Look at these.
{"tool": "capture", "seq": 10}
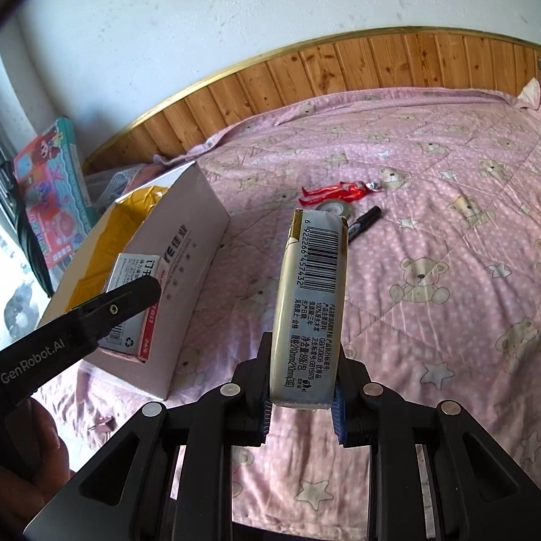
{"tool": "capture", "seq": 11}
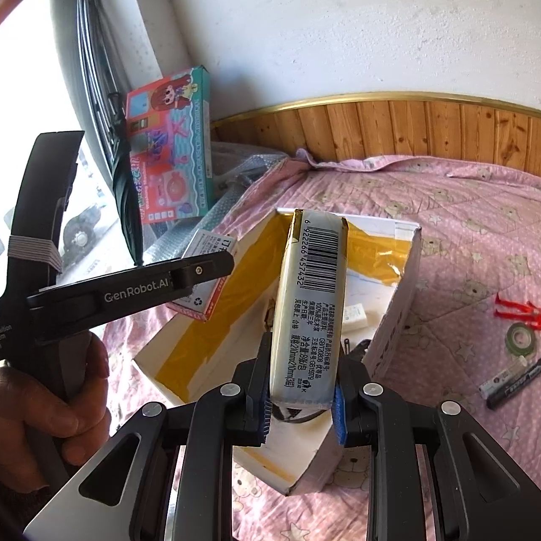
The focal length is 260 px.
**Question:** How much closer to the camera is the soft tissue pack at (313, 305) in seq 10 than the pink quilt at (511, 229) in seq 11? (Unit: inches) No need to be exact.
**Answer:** 12 inches

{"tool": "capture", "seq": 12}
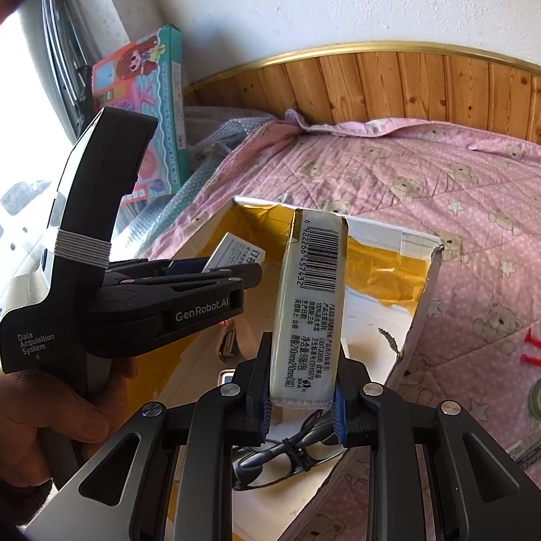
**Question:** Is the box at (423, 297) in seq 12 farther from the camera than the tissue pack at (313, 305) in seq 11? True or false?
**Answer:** true

